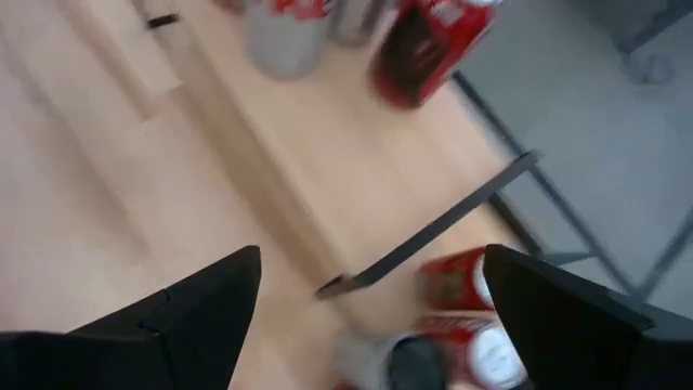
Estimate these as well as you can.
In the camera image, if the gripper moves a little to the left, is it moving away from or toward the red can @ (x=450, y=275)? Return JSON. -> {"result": "away from"}
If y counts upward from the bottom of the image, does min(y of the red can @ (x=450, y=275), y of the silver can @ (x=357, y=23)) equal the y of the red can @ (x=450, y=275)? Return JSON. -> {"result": "yes"}
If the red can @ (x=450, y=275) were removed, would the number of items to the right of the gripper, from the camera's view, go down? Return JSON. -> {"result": "yes"}
